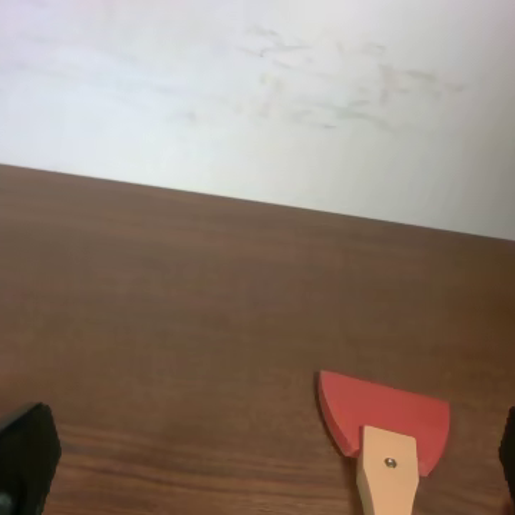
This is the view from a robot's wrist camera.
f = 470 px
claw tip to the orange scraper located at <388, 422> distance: 24.4 centimetres
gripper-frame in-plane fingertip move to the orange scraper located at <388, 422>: right: 7.6 centimetres, down: 16.1 centimetres
